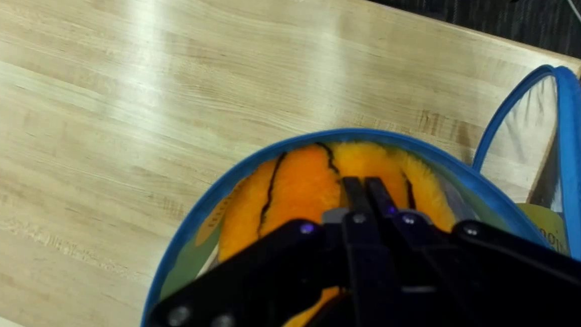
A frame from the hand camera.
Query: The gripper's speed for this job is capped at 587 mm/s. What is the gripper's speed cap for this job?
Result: The gripper's speed is capped at 587 mm/s.
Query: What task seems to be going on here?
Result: Handling a plush orange item in a container
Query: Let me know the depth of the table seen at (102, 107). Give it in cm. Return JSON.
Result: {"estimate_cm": 50.2}
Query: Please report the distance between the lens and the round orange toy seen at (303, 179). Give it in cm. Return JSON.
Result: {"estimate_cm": 17.4}
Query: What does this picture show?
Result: A dark gripper reaches over a blue-rimmed container holding a fuzzy orange item with dark lines, on a light wood-grain surface.
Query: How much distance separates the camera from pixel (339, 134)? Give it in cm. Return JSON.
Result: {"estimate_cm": 18.4}
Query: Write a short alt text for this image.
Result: A black gripper over a fuzzy orange object in a blue-edged container on a wooden tabletop.
